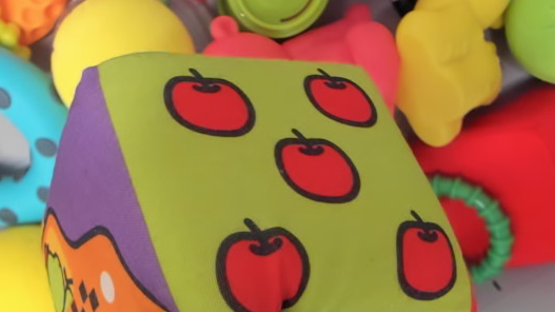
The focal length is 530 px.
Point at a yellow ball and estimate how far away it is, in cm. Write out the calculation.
Position in the image: (116, 22)
Edge pixels: (52, 62), (172, 11)
Apparent size = √((172 − 52)² + (62 − 11)²) = 130 px
True size ≈ 5.4 cm
Depth = focal length × true size / apparent size = 530 × 5.4 / 130 = 22.0 cm
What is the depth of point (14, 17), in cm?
24.0
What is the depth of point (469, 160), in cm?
24.8
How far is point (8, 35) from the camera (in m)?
0.238
